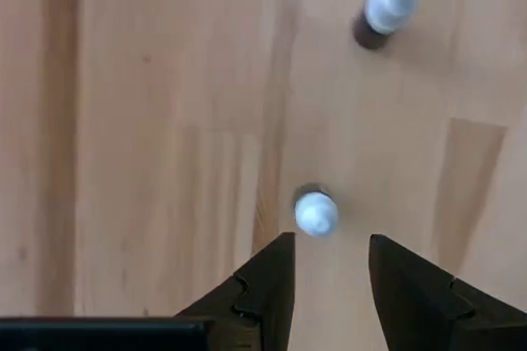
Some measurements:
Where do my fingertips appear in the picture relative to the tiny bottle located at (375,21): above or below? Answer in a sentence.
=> The fingertips appear below the tiny bottle located at (375,21) in the picture.
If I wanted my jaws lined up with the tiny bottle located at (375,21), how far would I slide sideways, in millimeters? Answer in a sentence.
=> Lining my fingers up with the tiny bottle located at (375,21) takes a sideways move of 17 mm right.
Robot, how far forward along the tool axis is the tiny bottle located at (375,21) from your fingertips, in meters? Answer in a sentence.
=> Measured along the approach axis, the fingertips are short of the tiny bottle located at (375,21) by 0.053 m.
